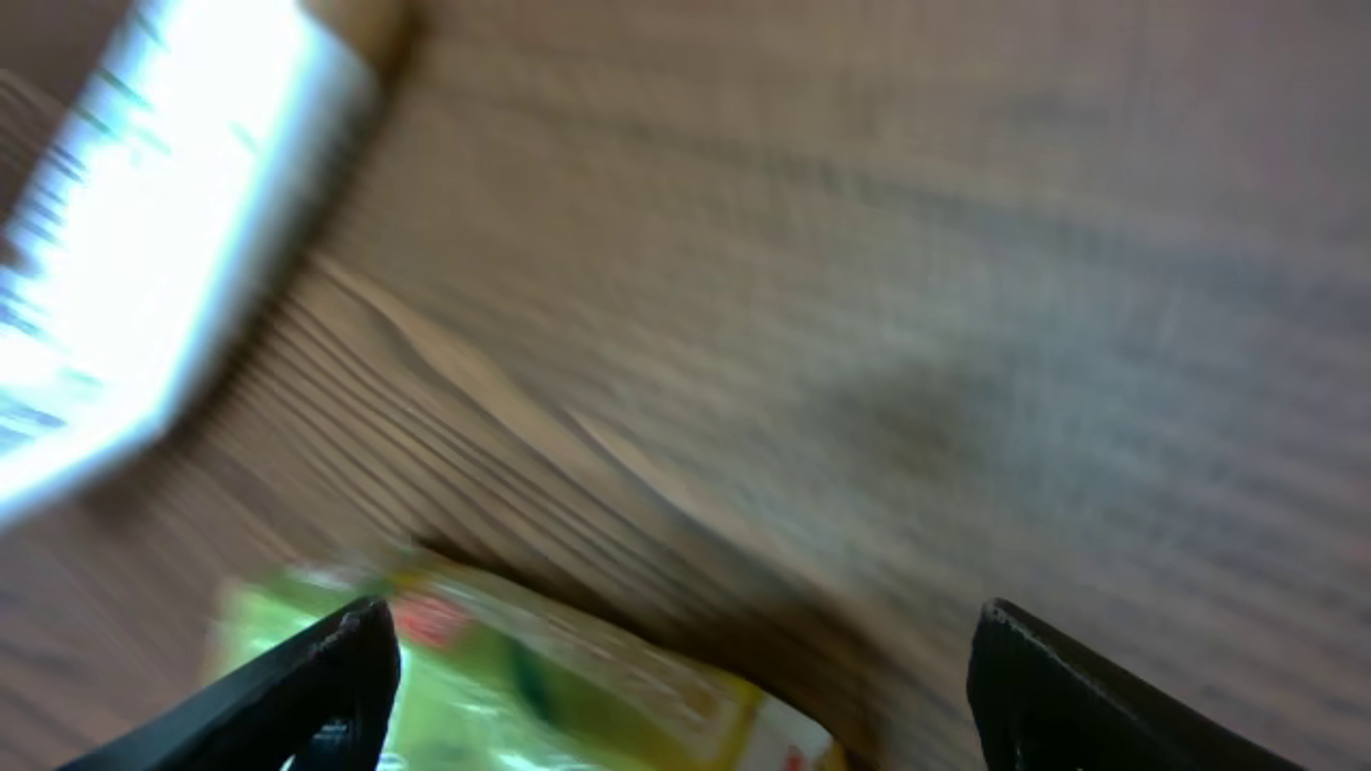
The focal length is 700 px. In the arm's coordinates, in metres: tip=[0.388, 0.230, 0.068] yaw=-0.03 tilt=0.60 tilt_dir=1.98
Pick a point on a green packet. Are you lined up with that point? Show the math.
Green packet: at (536, 688)
Where the gripper would land if it went straight down: (768, 561)
Error right in the image ~ -0.038 m
Error up in the image ~ -0.021 m
Image right, in the arm's axes = (cos(yaw), sin(yaw)) = (cos(-0.03), sin(-0.03)) = (1.000, -0.030)
Image up, in the arm's axes = (-sin(yaw), cos(yaw)) = (0.030, 1.000)
Move = error right * image right + error up * image up = -0.038 * (1.000, -0.030) + (-0.021) * (0.030, 1.000) = (-0.039, -0.020) m
New position = tip + move = (0.388, 0.230) + (-0.039, -0.020) = (0.349, 0.210) m
Distance to move = sqrt((-0.039)**2 + (-0.020)**2) = 0.044 m
Lined up (within 0.02 m)? 0.044 >= 0.02, so no
